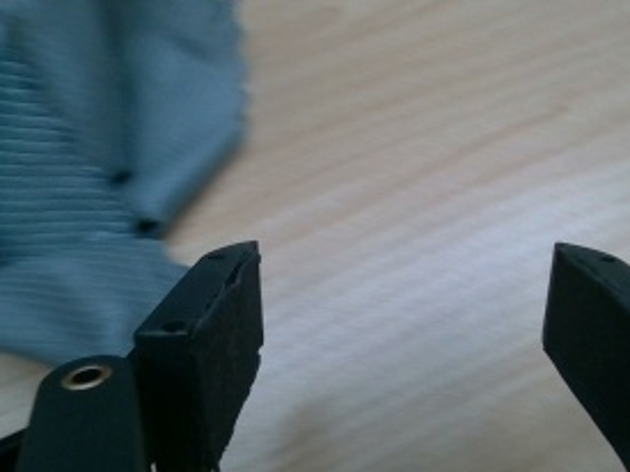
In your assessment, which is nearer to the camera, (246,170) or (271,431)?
(271,431)

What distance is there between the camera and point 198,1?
7.45 inches

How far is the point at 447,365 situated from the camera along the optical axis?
123mm

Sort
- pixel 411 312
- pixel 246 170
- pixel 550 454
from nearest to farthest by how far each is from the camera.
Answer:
1. pixel 550 454
2. pixel 411 312
3. pixel 246 170

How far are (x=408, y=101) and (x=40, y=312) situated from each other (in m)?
0.133

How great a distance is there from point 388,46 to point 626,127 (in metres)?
0.093

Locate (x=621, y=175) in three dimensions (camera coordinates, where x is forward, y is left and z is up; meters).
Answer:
(0.152, -0.098, 0.020)

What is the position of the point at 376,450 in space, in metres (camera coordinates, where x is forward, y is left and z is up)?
(0.114, -0.015, -0.050)

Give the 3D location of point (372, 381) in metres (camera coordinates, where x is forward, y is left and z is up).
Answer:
(0.123, -0.015, -0.036)

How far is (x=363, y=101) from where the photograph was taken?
0.596ft

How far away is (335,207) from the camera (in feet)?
0.509

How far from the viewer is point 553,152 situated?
16.0 cm

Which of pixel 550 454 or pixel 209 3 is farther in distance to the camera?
pixel 209 3

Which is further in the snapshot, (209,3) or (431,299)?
(209,3)

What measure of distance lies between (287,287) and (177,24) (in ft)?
0.365

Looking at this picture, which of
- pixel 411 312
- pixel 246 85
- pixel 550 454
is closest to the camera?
pixel 550 454

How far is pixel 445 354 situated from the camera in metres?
0.125

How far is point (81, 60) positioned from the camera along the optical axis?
5.97 inches

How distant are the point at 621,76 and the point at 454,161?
79 mm

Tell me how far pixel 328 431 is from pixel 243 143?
0.332 feet

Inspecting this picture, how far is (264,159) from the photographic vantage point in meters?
0.170

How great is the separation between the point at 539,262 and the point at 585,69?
0.092 m

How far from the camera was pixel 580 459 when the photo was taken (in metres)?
0.107
